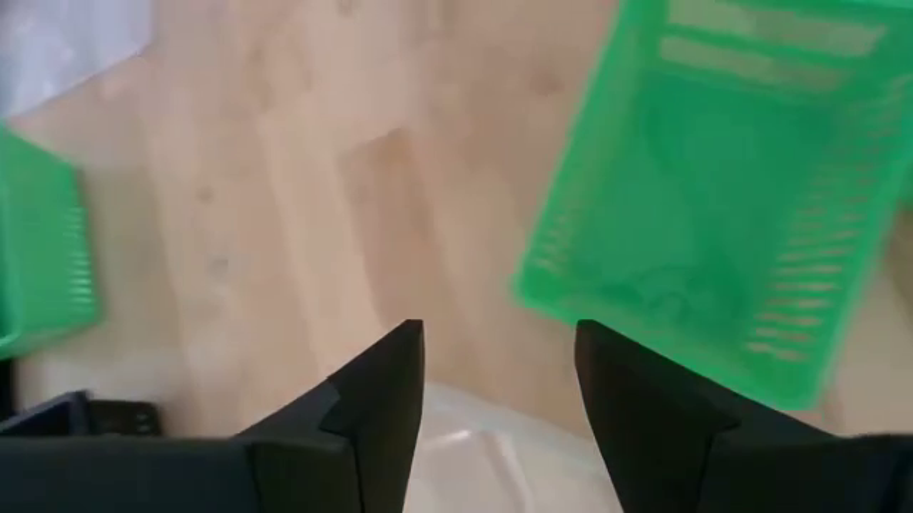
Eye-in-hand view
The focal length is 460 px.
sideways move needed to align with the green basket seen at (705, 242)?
10.6 cm right or so.
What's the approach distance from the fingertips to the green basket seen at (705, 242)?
Close to 11.3 cm.
